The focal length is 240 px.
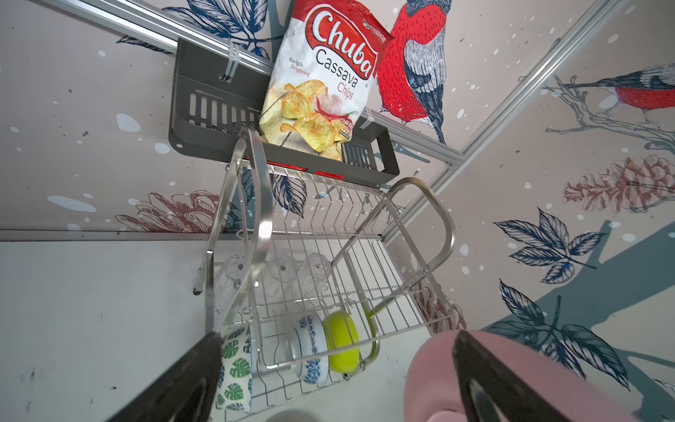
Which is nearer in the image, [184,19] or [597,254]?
[184,19]

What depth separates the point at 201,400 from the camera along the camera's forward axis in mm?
82

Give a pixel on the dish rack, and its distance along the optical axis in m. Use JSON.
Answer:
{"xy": [329, 226], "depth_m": 0.848}

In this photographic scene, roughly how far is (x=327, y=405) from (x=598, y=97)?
0.90m

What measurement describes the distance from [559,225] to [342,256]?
1.807ft

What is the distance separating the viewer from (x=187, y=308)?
0.48 m

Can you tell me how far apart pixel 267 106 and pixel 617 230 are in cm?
76.3

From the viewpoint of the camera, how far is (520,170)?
676 mm

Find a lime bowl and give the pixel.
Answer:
(341, 339)

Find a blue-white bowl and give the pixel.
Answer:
(310,347)

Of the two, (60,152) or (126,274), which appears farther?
(126,274)

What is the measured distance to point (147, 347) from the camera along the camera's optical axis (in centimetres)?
41.3

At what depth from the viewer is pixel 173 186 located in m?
0.51

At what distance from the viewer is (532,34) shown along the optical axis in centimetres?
57.4

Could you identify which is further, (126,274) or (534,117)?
(534,117)

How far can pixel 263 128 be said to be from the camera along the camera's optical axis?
0.36 metres

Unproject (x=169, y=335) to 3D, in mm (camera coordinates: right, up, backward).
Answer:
(-307, -224, -439)

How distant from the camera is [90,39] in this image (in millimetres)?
315

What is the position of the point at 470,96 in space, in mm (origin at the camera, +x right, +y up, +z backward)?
(367, 277, -649)

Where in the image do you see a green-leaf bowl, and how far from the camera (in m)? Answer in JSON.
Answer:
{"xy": [234, 368], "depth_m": 0.334}

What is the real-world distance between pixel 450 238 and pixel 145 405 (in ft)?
1.30
